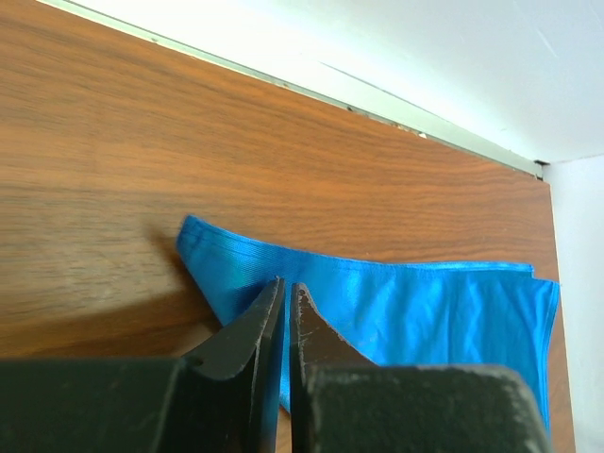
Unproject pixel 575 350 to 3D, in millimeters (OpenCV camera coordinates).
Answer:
(418, 189, 569)

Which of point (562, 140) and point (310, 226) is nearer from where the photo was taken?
point (310, 226)

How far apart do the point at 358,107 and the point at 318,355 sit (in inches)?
7.87

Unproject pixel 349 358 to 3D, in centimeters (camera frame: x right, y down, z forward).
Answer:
(0.9, 2.7, 7.8)

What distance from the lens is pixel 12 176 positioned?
0.110 m

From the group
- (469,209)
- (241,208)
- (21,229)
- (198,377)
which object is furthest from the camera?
(469,209)

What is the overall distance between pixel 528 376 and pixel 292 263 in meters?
0.375

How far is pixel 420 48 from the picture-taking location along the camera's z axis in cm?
21.8

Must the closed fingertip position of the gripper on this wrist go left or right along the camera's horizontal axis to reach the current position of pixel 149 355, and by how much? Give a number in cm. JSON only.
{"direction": "left", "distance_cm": 4.9}

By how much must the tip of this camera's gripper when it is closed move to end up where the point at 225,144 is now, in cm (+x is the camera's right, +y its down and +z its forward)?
(-2.9, -6.2, 1.4)

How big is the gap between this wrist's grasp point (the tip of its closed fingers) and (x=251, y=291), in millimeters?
15

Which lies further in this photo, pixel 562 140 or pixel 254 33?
pixel 562 140

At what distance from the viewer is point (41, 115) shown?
116mm

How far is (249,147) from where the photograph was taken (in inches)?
6.76

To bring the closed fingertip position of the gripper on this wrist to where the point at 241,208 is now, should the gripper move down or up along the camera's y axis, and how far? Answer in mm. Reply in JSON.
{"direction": "up", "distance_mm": 34}

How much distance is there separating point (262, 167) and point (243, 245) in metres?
0.046

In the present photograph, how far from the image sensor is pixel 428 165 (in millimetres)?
291

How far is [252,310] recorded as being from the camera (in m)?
0.110

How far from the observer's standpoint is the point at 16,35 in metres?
0.114

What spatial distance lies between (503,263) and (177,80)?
0.353 metres

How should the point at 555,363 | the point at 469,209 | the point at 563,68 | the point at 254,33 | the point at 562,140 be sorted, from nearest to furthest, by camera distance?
the point at 254,33 → the point at 563,68 → the point at 469,209 → the point at 562,140 → the point at 555,363

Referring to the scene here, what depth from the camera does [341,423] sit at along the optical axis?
3.0 centimetres

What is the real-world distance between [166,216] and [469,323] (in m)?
0.267

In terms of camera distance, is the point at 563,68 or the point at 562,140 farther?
the point at 562,140

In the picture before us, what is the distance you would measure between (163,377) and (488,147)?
46.4 centimetres

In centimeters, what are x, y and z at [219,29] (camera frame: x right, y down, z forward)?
(-4.2, -9.4, 17.2)

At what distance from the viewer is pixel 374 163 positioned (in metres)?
0.240
